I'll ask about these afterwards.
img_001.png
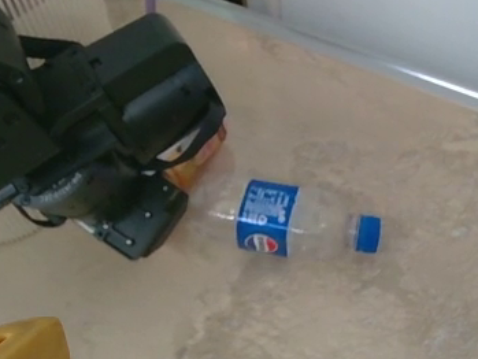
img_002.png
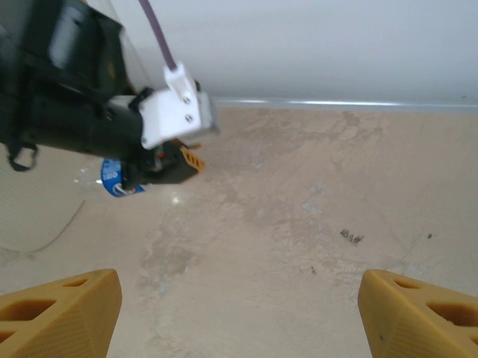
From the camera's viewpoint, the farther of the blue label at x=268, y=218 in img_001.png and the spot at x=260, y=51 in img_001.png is the spot at x=260, y=51 in img_001.png.
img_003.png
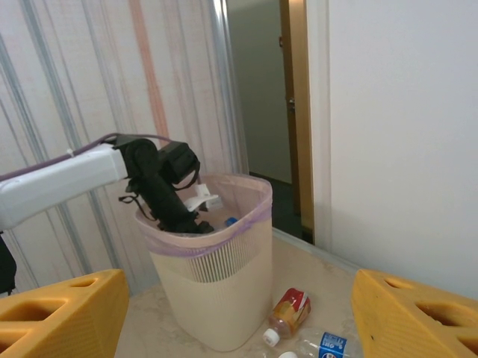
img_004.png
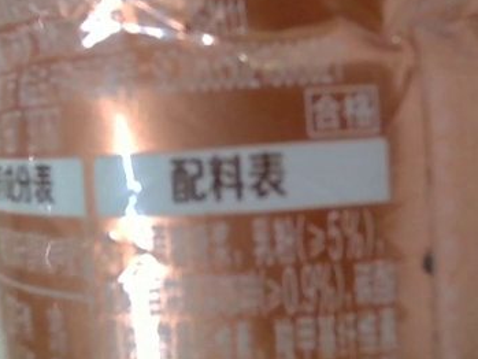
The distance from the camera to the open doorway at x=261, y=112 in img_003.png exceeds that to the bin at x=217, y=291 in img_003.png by 237cm.
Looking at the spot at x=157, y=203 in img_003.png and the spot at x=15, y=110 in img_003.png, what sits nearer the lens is the spot at x=157, y=203 in img_003.png.
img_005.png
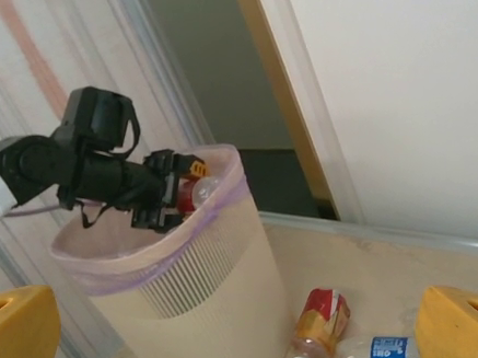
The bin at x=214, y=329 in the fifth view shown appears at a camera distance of 54cm.
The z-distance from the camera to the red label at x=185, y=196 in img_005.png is 56cm.
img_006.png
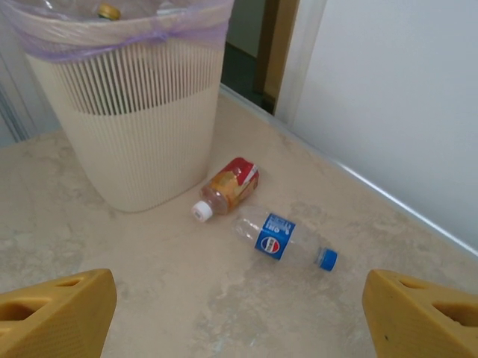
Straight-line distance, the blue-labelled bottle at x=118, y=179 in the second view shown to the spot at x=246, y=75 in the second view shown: 46cm.
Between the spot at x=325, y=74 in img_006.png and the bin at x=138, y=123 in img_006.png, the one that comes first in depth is the bin at x=138, y=123 in img_006.png.
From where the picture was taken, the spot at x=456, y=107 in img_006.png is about 49cm away.
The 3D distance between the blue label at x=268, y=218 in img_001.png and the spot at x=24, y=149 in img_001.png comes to 21cm.
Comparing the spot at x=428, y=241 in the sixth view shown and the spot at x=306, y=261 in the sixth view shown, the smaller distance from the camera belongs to the spot at x=306, y=261 in the sixth view shown.
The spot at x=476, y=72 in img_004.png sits 5cm from the camera.
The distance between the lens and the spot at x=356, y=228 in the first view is 44cm.
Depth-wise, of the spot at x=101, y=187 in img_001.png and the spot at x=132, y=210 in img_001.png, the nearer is the spot at x=101, y=187 in img_001.png.
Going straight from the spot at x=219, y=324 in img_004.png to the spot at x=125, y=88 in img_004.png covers 2cm.
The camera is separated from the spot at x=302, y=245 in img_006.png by 42cm.
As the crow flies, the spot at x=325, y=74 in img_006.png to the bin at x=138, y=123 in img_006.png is 47cm.
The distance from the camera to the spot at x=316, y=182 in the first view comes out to 51cm.
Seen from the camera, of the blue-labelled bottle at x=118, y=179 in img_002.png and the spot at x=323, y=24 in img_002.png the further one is the spot at x=323, y=24 in img_002.png.
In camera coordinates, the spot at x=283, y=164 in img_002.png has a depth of 52cm.
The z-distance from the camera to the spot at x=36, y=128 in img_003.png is 64cm.
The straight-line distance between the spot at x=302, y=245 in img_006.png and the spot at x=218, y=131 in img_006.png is 35cm.
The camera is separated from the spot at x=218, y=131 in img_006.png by 67cm.
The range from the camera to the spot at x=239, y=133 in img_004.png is 4cm.
